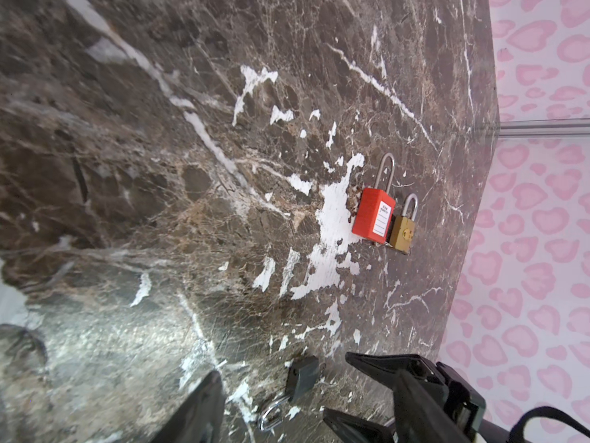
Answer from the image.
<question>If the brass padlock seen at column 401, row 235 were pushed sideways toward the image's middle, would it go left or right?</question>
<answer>left</answer>
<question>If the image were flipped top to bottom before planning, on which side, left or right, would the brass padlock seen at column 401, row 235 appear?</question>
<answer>right</answer>
